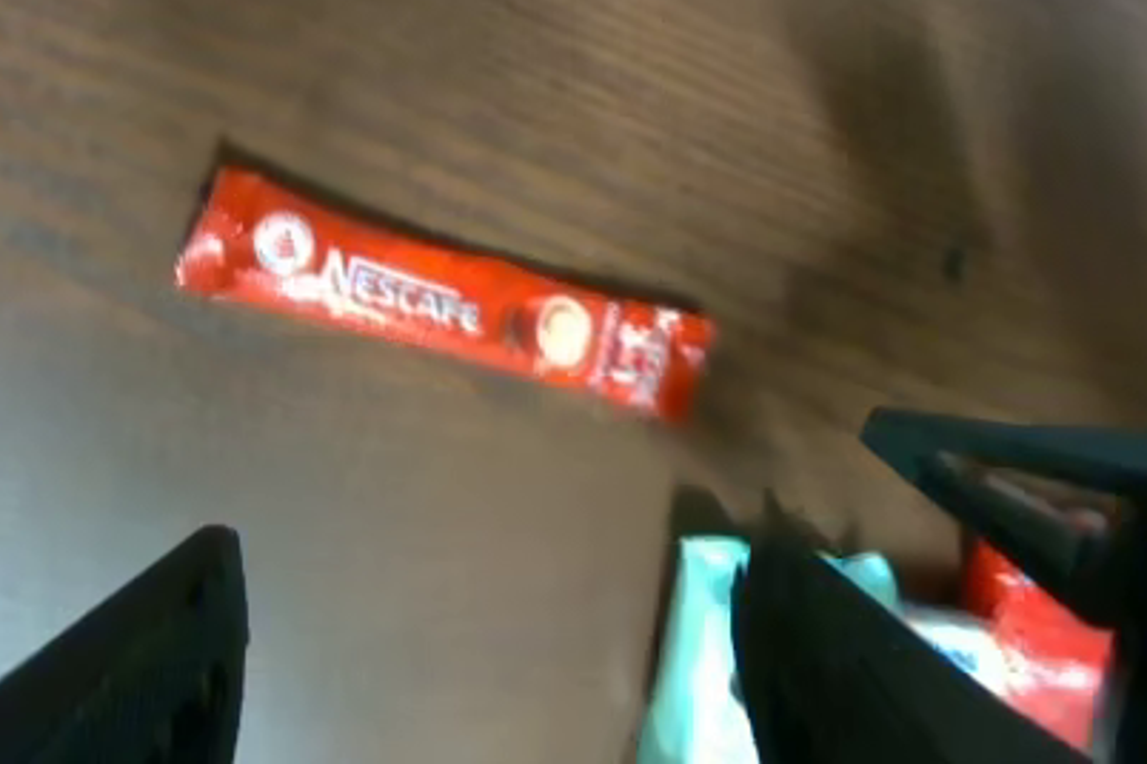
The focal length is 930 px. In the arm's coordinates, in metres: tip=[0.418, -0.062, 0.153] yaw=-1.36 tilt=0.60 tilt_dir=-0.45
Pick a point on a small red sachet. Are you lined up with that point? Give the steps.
Small red sachet: pixel (283, 255)
Spot straight below the gripper: (241, 382)
Offset right in the picture ≈ 0.010 m
Offset up in the picture ≈ 0.034 m
Picture right, in the arm's axes = (cos(yaw), sin(yaw)) = (cos(-1.36), sin(-1.36)) = (0.209, -0.978)
Picture up, in the arm's axes = (-sin(yaw), cos(yaw)) = (0.978, 0.209)
Move = offset right * picture right + offset up * picture up = 0.010 * (0.209, -0.978) + 0.034 * (0.978, 0.209) = (0.035, -0.003) m
New position = tip + move = (0.418, -0.062) + (0.035, -0.003) = (0.453, -0.065) m
Distance to move = sqrt(0.035^2 + (-0.003)^2) = 0.035 m
Lined up (within 0.02 m)? 0.035 >= 0.02, so no
